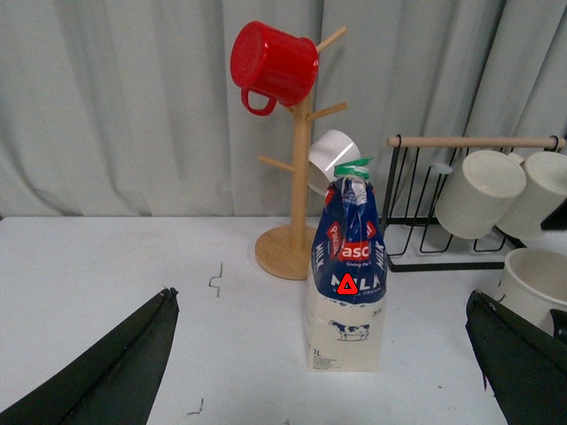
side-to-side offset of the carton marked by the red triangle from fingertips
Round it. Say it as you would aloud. Four centimetres right.
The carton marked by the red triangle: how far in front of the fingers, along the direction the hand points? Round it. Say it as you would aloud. Fifteen centimetres.
